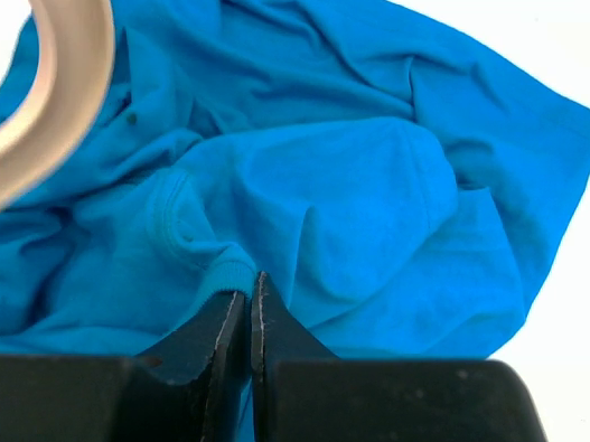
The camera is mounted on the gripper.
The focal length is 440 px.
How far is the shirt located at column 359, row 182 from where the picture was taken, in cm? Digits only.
22.6
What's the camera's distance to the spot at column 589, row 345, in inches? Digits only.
10.5
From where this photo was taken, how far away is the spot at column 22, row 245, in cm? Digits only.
20.2
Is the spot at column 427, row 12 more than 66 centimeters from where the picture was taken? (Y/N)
N
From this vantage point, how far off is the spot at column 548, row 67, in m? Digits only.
0.279
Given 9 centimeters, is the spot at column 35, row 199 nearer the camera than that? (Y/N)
N
